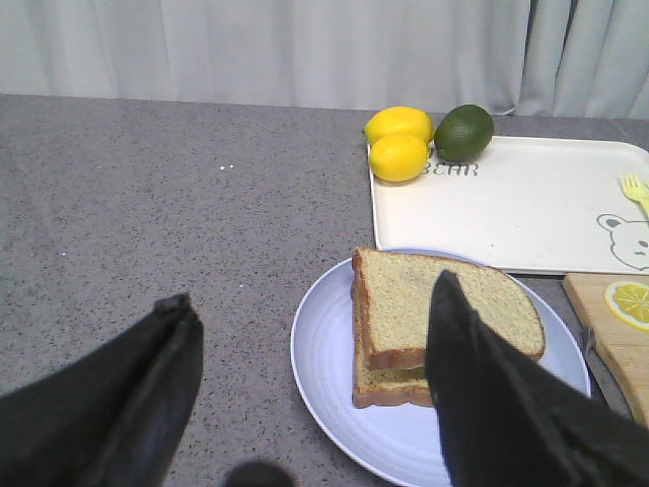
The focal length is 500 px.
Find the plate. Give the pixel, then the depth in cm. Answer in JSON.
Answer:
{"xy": [335, 355], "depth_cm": 40.4}

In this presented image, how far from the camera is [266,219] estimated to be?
55.0 cm

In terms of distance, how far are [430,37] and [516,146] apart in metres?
0.195

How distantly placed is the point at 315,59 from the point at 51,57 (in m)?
0.380

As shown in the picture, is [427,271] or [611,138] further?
[611,138]

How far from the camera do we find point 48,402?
6.8 cm

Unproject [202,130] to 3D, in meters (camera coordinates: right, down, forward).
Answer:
(-0.173, -0.127, 0.700)

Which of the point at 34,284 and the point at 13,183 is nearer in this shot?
the point at 34,284

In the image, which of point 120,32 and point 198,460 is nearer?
point 198,460

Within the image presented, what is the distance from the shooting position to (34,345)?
41.0 cm

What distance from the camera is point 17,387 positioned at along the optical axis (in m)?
0.379

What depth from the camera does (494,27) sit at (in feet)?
2.267

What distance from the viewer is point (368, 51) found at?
715 mm

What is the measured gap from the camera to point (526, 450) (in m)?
0.075

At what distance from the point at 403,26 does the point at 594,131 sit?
326 millimetres

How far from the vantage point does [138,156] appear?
64.0cm

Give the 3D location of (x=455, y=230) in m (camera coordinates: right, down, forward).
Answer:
(0.142, 0.011, 0.541)

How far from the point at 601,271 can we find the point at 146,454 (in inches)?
19.32
